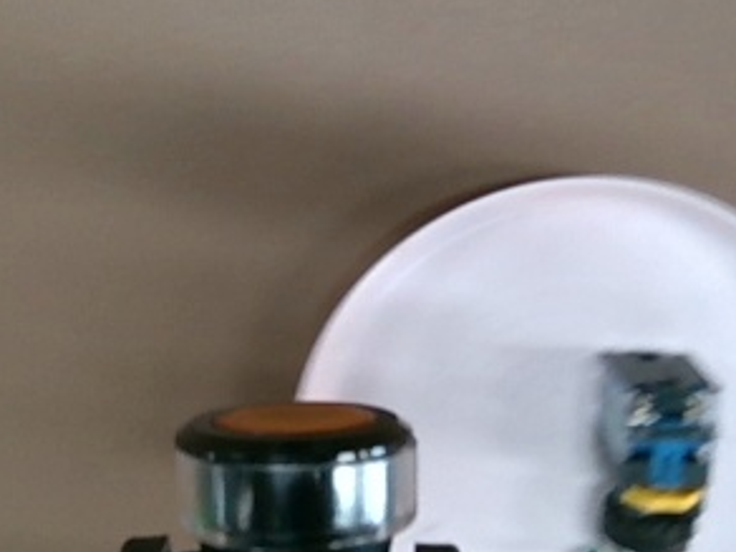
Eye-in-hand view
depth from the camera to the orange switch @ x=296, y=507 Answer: Approximately 14.1 centimeters.
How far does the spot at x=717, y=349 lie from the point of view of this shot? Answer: Looks like 32.7 centimeters.
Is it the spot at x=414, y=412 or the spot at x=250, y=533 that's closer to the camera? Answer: I'd say the spot at x=250, y=533.
